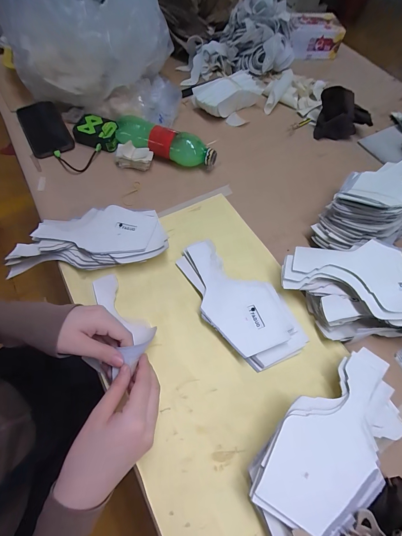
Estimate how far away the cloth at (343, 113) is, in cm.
56.5
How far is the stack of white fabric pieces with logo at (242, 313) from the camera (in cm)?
38.3
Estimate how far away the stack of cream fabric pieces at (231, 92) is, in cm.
60.7
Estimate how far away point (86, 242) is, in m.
0.405
